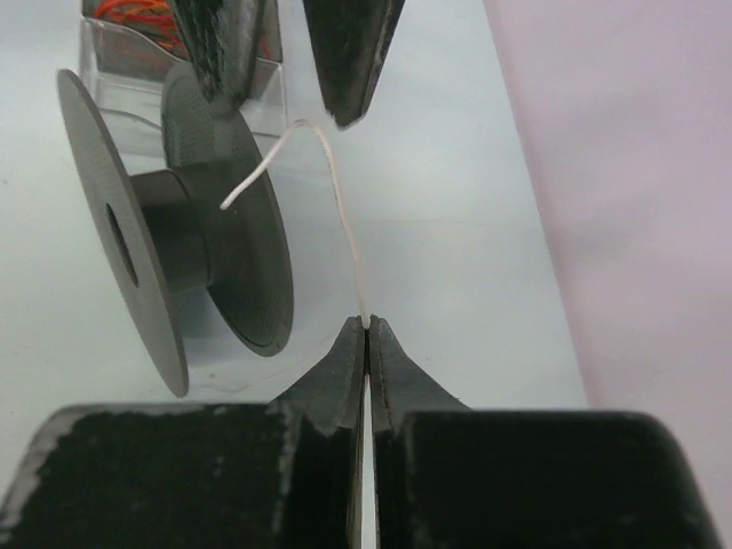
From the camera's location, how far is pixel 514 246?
23.09 inches

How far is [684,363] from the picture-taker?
1.540 ft

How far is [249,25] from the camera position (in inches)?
4.11

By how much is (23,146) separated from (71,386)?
0.19 m

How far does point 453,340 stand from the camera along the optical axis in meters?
0.50

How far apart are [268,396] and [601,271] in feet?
1.39

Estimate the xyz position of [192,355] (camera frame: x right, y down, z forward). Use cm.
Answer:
(-14.6, 7.0, 37.0)

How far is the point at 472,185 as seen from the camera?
1.915 ft

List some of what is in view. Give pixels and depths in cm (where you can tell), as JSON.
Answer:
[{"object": "black spool", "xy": [172, 229], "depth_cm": 25.8}, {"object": "cable", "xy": [336, 183]}]

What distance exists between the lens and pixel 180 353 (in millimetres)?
225

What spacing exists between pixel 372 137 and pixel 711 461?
50.0cm

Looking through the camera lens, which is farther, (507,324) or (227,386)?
(507,324)

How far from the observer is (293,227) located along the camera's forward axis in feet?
1.47

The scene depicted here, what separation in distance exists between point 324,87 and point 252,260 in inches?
6.19

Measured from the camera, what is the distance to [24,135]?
0.36m

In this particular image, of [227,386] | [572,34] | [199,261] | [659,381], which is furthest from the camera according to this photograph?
[572,34]

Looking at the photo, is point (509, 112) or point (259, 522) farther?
point (509, 112)

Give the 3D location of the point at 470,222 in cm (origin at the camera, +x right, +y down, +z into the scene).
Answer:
(12.8, -6.0, 56.3)
